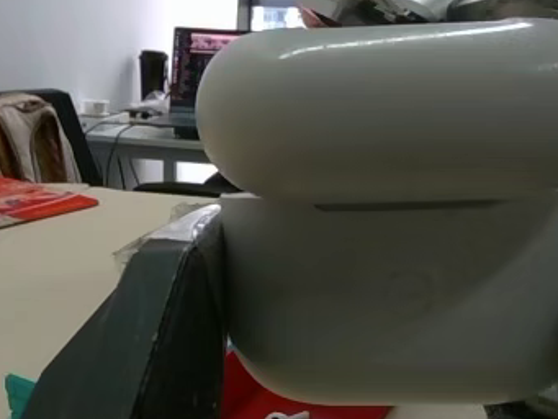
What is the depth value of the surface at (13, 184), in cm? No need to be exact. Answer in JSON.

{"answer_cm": 91}

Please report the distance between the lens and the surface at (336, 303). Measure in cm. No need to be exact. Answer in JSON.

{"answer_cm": 9}

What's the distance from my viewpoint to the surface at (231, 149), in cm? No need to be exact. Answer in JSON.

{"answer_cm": 8}

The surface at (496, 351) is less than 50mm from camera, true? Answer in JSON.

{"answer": false}

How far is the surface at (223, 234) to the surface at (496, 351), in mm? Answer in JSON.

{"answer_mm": 42}

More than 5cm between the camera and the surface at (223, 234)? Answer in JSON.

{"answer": true}

